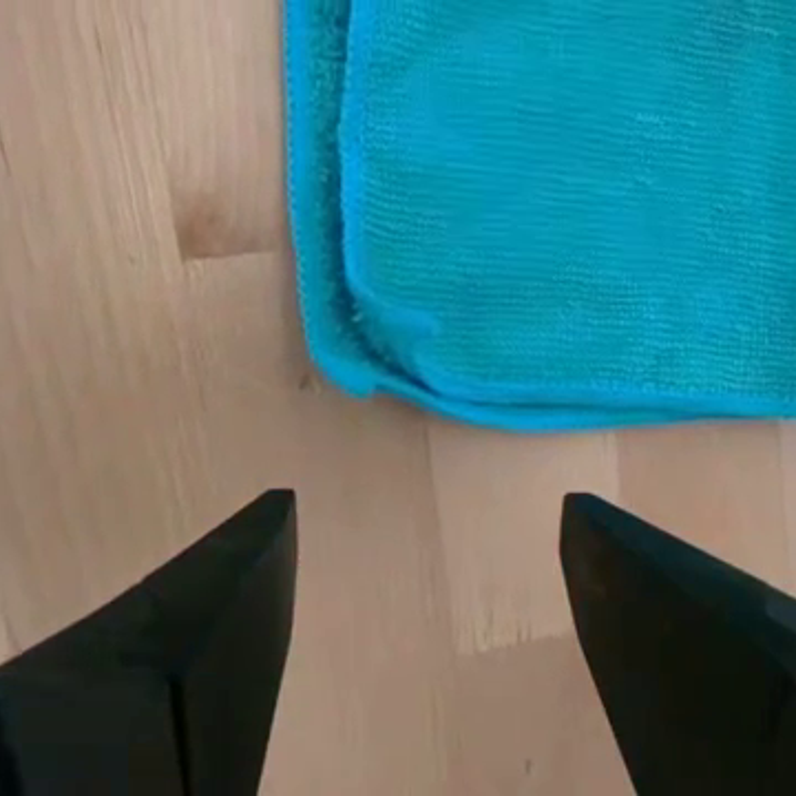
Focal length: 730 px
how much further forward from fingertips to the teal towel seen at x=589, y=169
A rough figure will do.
8 centimeters
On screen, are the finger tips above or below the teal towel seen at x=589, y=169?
Below
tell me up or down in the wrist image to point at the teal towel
Up
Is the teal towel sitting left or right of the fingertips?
Right
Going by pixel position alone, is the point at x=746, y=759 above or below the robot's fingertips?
Below
